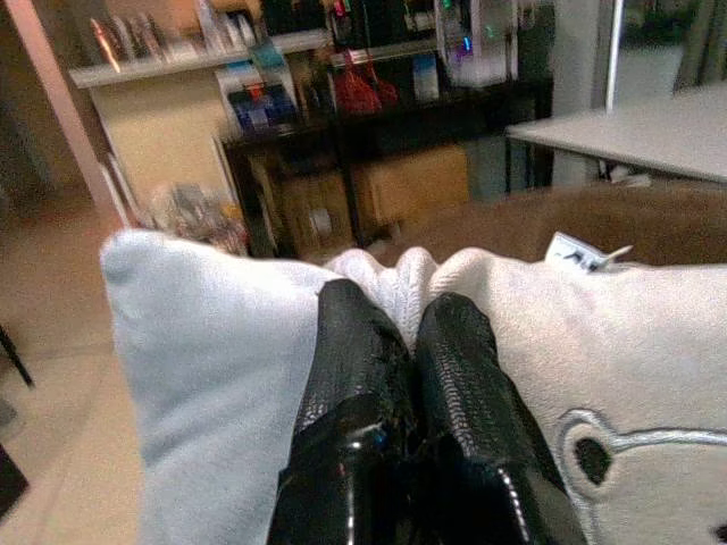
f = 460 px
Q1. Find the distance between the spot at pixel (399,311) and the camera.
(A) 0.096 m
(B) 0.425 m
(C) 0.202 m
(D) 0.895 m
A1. (A) 0.096 m

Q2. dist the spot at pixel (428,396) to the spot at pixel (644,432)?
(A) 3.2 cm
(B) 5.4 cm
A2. (B) 5.4 cm

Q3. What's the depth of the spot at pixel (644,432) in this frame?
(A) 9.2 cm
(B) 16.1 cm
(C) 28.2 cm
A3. (A) 9.2 cm

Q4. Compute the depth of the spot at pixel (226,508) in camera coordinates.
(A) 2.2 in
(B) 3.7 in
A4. (B) 3.7 in

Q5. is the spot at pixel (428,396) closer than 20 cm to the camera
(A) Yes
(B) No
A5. (A) Yes

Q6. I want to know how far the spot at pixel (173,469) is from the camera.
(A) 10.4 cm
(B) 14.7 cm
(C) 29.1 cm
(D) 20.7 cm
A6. (A) 10.4 cm

